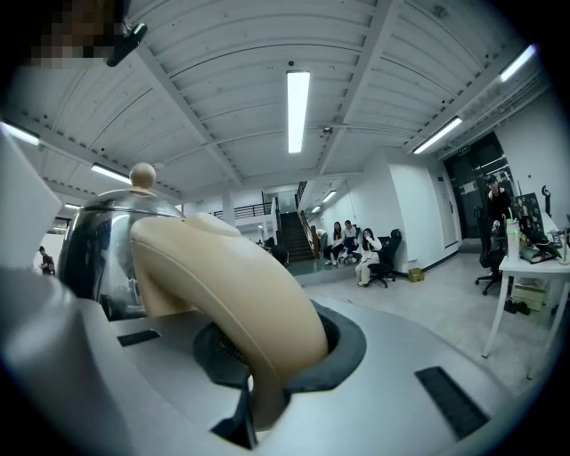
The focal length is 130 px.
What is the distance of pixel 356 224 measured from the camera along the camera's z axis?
3957 millimetres

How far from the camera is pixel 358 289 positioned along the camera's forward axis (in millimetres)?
2251

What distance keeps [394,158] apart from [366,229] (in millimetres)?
1837

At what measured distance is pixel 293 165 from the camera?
3.144 m

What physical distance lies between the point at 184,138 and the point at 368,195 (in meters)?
4.187

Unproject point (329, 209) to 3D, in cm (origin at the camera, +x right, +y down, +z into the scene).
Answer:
(199.6, -69.0, 554.5)

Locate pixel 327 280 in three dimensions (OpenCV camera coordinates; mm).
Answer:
(1093, 1339, 3114)

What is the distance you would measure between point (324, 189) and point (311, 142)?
272.0cm

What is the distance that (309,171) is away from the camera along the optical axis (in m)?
3.346

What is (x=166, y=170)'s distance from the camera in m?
2.246

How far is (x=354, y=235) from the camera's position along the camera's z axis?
11.934ft

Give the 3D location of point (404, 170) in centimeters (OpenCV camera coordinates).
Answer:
(274.4, -125.0, 230.4)

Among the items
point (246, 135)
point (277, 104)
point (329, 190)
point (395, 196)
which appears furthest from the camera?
point (329, 190)

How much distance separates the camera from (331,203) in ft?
17.836

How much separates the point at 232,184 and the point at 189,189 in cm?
133.4

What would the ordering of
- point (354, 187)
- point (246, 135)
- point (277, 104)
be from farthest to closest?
point (354, 187), point (246, 135), point (277, 104)

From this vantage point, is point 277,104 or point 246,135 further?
point 246,135

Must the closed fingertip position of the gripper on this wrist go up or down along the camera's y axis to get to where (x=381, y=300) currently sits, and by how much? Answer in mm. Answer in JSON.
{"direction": "down", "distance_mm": 1107}

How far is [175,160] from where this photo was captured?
6.784ft

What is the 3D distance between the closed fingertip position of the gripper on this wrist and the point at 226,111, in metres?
2.182

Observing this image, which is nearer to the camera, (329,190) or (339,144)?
(339,144)

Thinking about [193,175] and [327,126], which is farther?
[193,175]

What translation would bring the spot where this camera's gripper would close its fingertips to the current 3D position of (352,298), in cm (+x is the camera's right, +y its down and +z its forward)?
(118.6, 119.0, 188.5)

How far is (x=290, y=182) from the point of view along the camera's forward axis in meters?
3.410

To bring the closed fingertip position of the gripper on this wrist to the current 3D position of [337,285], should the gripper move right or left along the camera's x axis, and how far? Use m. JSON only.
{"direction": "right", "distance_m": 1.222}

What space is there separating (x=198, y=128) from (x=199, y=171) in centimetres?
146.2

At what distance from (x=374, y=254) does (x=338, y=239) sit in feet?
4.983
